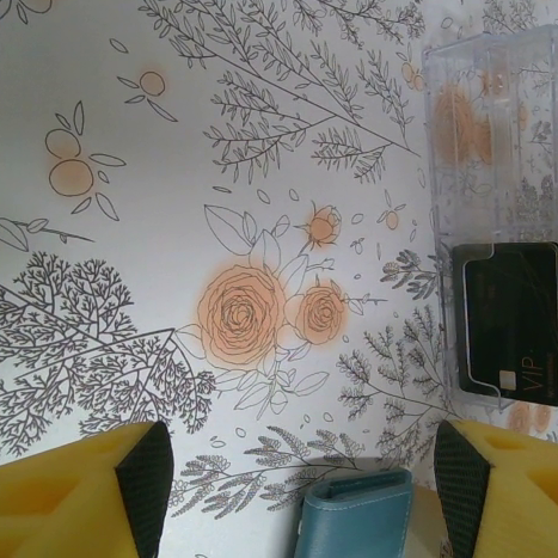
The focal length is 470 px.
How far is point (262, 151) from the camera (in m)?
0.185
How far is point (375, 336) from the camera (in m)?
0.234
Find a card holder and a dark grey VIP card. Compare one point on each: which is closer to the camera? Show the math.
Card holder: pixel (355, 516), depth ≈ 20.4 cm
Dark grey VIP card: pixel (509, 312), depth ≈ 25.2 cm
Compare the depths: 20.4 < 25.2
Answer: card holder
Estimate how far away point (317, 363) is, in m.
0.209
